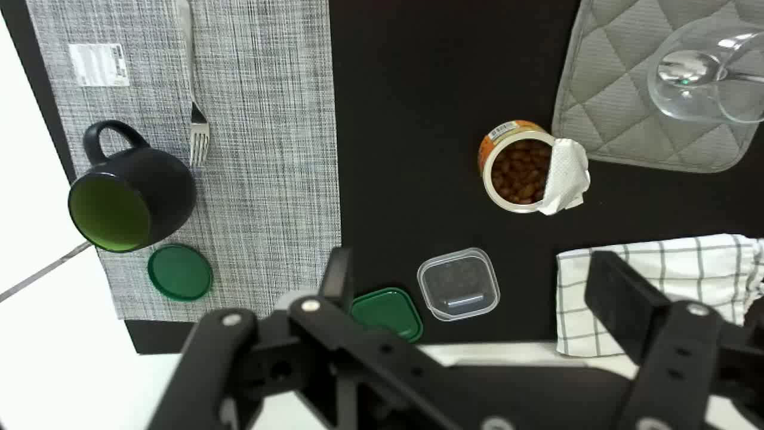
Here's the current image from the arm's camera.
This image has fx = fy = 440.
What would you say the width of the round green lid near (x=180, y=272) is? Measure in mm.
87 mm.
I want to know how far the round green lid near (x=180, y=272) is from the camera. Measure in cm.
59.3 cm.
